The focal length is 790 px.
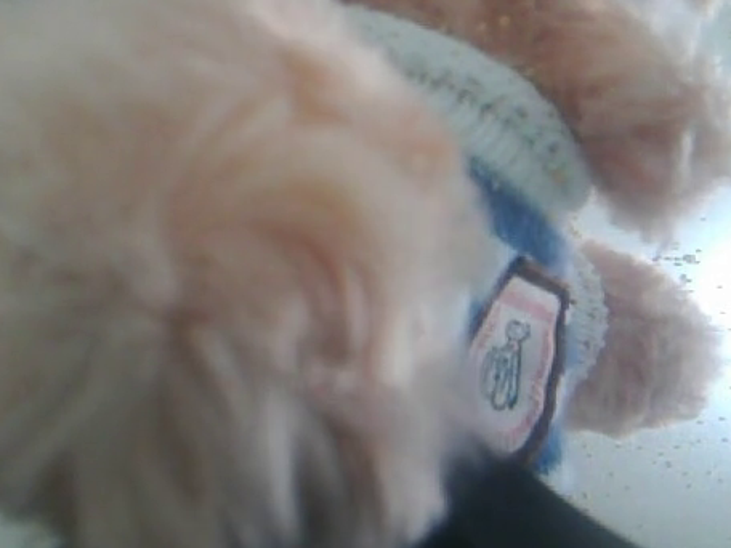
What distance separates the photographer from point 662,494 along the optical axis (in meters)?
0.356

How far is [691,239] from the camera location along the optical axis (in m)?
0.374

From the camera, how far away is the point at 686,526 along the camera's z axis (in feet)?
1.204

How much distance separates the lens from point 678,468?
364mm

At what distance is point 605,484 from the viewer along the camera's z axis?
1.087 ft

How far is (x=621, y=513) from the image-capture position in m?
0.338

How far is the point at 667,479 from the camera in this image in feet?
1.176

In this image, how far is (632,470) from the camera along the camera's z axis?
34.3cm

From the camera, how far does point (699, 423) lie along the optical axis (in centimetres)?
37.4
